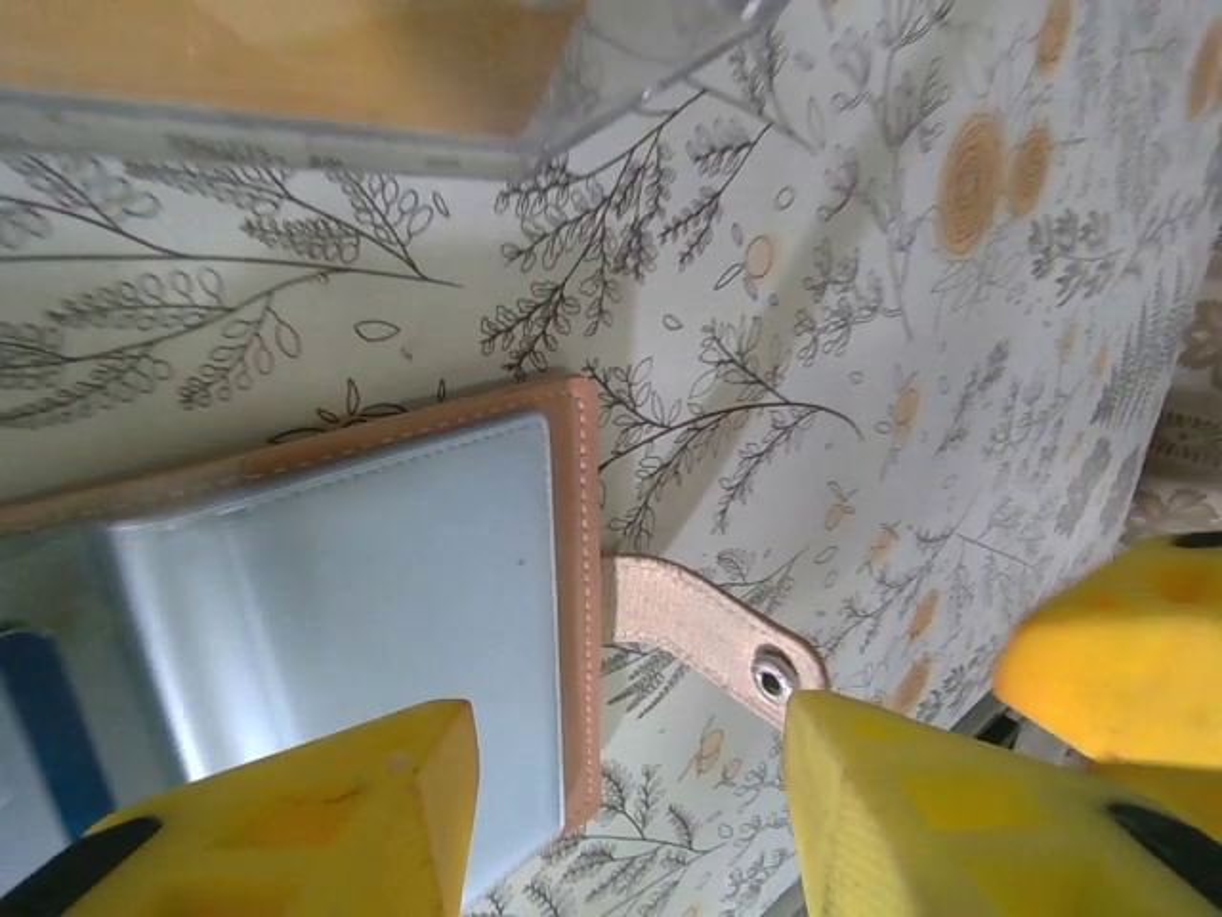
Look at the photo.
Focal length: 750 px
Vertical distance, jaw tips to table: 49 mm
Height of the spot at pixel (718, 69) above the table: 0 mm
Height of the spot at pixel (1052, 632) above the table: 77 mm
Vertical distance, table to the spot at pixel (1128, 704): 88 mm
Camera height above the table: 101 mm
